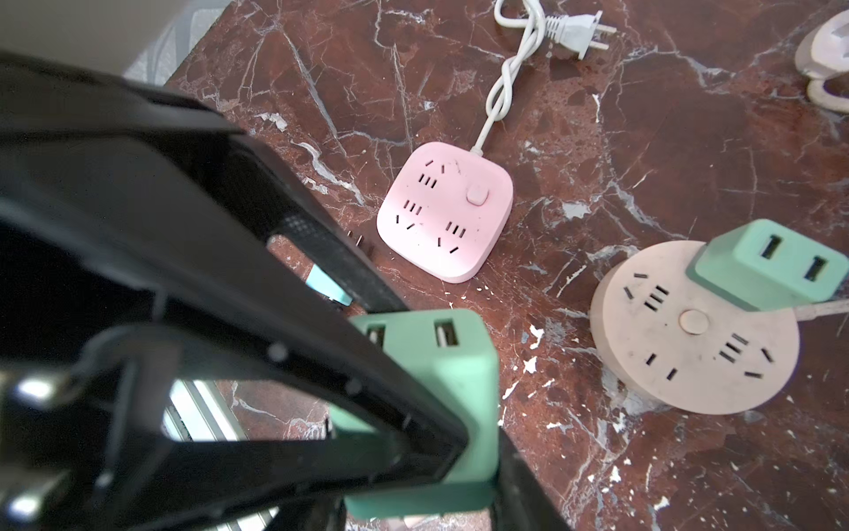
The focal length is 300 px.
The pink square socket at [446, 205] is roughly 10.1 centimetres across.
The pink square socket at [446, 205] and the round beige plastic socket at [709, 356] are 19.3 centimetres apart.
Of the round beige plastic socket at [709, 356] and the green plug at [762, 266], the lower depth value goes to the green plug.
